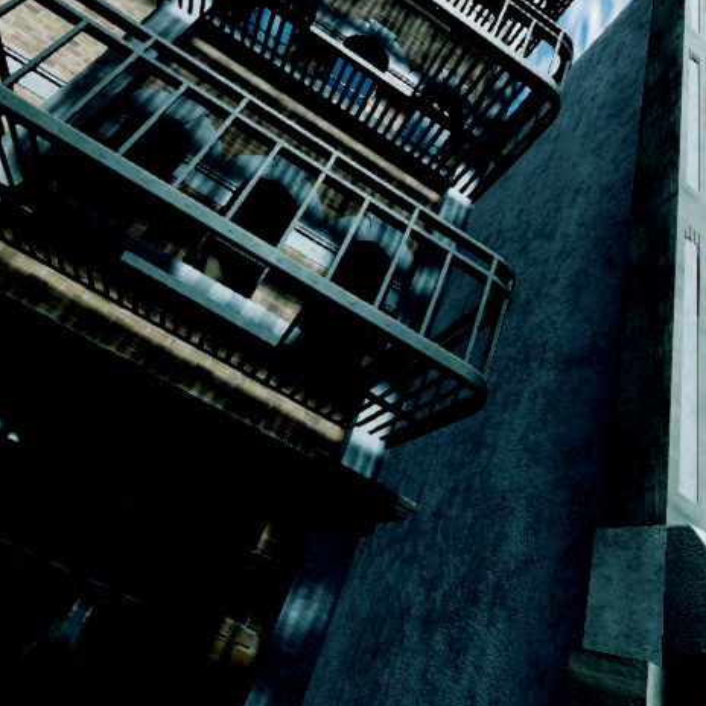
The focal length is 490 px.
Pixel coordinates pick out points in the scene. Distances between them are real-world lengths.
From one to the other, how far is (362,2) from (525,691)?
21.9ft

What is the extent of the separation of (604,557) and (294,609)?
6.47 feet

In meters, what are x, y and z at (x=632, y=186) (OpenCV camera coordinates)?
(2.96, -1.78, 5.34)

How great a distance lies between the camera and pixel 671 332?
3666 mm

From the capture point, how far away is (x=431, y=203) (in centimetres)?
477

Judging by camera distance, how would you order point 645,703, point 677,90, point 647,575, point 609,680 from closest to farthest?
point 645,703, point 609,680, point 647,575, point 677,90

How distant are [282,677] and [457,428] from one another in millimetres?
3814

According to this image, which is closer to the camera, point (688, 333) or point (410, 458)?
point (688, 333)

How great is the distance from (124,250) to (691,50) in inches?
265

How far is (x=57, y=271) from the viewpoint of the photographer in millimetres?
3088

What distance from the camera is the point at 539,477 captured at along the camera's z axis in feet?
13.9

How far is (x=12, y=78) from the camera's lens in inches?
77.2

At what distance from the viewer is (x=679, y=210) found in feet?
14.2

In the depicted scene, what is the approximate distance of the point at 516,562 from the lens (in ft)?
13.0

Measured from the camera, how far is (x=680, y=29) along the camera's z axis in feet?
19.8

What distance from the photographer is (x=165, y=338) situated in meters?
3.24

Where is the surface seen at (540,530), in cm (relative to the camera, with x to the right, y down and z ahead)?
(146, 139, 391)

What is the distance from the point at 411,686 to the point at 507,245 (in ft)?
19.5

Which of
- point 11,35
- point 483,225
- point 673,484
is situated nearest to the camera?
point 673,484

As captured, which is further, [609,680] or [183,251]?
[183,251]

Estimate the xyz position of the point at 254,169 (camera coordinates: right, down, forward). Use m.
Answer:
(-0.83, -1.54, 4.03)

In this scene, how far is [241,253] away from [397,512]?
7.57 feet

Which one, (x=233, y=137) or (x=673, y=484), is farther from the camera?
(x=233, y=137)
